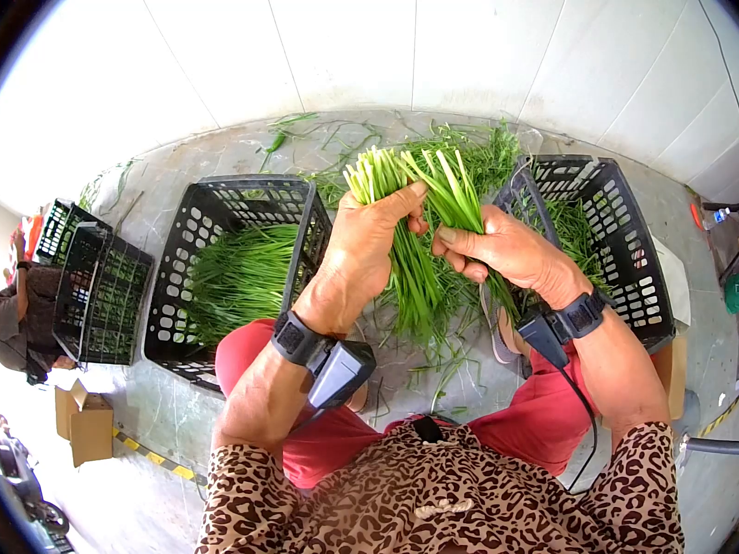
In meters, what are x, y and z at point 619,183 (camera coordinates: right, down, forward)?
(0.622, -0.246, 0.477)

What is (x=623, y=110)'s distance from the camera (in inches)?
23.89

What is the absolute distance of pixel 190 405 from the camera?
66.8 centimetres

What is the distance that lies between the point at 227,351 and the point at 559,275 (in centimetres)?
35.5

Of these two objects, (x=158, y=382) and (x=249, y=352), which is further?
(x=158, y=382)

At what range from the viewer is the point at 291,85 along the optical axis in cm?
78.0

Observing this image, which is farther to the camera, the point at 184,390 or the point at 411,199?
the point at 184,390

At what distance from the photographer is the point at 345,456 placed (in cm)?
34.5

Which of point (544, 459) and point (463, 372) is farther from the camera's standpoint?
point (463, 372)

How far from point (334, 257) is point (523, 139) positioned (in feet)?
3.216

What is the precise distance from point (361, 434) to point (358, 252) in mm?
293

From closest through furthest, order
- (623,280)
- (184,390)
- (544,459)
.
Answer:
1. (544,459)
2. (623,280)
3. (184,390)

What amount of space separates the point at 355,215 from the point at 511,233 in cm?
13.5

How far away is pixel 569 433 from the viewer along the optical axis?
24.4cm

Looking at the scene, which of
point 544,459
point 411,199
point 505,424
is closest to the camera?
point 411,199

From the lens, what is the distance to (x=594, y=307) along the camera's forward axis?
0.647ft

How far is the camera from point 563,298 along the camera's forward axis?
22.0 cm

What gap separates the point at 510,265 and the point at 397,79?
0.833 metres

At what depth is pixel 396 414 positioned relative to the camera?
0.632 m

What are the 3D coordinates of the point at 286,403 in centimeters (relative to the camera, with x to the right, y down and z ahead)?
(-7.9, 11.8, 24.1)

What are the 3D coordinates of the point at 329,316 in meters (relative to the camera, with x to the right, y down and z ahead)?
(-0.033, 0.032, 0.234)

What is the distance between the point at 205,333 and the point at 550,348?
0.747 meters

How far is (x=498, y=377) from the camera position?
0.625 metres
